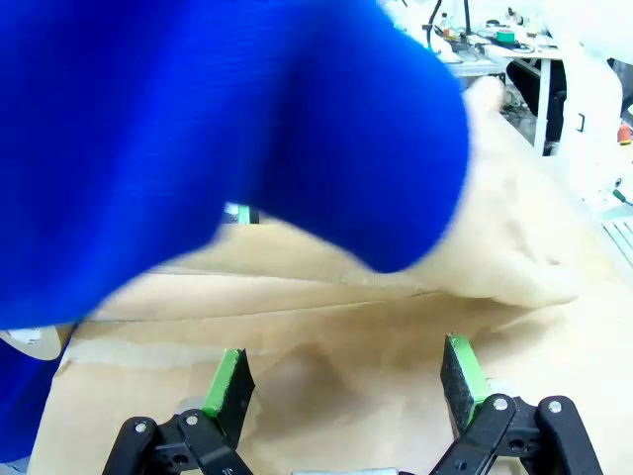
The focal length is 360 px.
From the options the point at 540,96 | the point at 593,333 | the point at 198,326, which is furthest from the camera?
the point at 540,96

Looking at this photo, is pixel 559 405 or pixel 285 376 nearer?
pixel 559 405

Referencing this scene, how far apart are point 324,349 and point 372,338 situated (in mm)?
40

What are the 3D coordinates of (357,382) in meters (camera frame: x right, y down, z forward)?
(0.031, 0.104, 0.254)

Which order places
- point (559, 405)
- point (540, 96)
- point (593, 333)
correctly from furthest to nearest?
point (540, 96) > point (593, 333) > point (559, 405)

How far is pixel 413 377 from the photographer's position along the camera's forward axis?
0.247m

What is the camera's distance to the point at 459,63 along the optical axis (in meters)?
1.334

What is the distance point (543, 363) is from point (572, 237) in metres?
0.166

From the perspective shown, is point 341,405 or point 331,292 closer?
point 341,405

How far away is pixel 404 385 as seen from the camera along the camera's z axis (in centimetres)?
24.4

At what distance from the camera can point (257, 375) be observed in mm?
273

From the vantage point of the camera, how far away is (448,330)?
274mm

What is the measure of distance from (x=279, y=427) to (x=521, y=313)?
0.714 feet

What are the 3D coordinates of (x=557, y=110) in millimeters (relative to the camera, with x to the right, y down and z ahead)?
(1243, -683, 1471)

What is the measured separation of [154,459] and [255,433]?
15.9 cm

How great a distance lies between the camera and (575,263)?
294mm

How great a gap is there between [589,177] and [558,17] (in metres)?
0.291

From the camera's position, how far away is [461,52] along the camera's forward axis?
4.820 ft

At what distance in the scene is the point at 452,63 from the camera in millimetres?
1345

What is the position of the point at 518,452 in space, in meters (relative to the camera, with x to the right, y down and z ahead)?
(0.065, 0.068, 0.089)

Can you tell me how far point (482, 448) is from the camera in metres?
0.085

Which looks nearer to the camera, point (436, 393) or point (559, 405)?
point (559, 405)

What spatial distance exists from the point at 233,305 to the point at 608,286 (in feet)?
1.213
